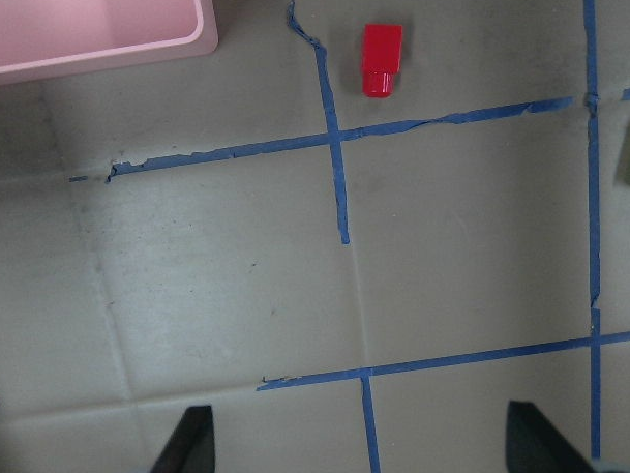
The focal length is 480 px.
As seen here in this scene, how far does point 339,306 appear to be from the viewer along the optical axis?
481 millimetres

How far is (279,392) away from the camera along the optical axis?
502 millimetres

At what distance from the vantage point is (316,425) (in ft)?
1.674

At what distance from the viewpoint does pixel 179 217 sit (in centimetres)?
46.2

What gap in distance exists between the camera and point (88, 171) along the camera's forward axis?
0.453m

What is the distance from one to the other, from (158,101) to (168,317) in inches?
8.19

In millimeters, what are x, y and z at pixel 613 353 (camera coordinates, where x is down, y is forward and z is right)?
(121, 491, 309)

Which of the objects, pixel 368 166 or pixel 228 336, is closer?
pixel 368 166

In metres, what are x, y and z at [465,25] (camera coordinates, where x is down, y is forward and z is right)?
(-0.186, 0.424, 0.132)

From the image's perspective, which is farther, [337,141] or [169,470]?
[337,141]

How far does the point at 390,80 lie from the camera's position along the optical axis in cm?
40.9

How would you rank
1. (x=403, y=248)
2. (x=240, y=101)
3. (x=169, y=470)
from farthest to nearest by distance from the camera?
(x=403, y=248), (x=240, y=101), (x=169, y=470)

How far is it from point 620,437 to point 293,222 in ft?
1.393

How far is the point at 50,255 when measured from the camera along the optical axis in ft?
1.545

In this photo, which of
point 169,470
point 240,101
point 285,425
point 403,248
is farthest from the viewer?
point 285,425

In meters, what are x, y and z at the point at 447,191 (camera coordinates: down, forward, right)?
(-0.042, 0.455, 0.126)

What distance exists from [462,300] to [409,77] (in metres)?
0.222

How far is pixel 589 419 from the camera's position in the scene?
1.666 feet

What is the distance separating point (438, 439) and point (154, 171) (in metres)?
0.402

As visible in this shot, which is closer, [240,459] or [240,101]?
[240,101]

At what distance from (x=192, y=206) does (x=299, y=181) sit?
104 millimetres

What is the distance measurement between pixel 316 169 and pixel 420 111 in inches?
4.29

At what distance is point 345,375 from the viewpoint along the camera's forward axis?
497 millimetres
